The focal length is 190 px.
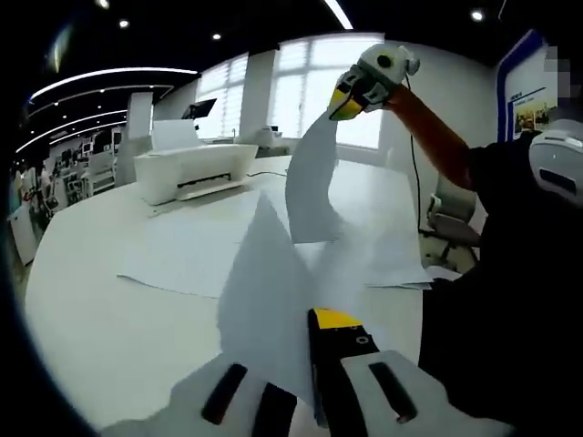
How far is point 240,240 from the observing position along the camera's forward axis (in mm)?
329

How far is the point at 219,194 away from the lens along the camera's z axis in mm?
560

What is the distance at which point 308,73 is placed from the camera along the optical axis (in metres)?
2.247

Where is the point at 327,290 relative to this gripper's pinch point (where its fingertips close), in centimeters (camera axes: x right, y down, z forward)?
(3.2, 4.3, 11.0)

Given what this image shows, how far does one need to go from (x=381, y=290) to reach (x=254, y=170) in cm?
87.5

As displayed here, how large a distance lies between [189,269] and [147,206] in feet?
1.207

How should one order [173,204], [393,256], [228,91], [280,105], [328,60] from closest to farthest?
[393,256]
[173,204]
[328,60]
[280,105]
[228,91]

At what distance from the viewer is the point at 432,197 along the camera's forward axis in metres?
1.300

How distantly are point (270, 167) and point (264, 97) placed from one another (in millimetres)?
2352

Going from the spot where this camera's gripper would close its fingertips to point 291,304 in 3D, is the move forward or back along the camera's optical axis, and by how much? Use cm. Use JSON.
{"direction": "forward", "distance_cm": 8.4}

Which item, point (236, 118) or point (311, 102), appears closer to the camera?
point (311, 102)

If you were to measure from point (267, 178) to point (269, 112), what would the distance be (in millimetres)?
2460

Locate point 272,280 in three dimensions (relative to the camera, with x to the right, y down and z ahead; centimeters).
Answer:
(-4.2, 8.3, 24.3)

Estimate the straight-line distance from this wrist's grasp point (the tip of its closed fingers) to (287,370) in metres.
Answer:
0.071

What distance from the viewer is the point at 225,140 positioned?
240.1 centimetres

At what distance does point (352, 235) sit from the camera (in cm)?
38.4

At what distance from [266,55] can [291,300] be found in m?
3.640

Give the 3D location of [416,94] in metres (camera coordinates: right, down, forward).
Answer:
(1.394, -1.544, 1.709)

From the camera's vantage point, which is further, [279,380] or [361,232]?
[361,232]

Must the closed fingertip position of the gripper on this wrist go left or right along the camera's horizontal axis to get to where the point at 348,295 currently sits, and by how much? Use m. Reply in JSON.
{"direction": "right", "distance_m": 0.059}

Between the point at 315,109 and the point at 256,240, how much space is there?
8.604 ft

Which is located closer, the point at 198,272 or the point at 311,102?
the point at 198,272

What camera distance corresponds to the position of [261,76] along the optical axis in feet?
8.287

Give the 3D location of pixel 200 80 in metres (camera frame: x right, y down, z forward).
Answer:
(-2.462, -3.266, 3.163)

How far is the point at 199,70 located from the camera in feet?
9.453

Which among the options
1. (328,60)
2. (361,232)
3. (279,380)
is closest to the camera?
(279,380)

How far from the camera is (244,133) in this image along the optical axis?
9.921 ft
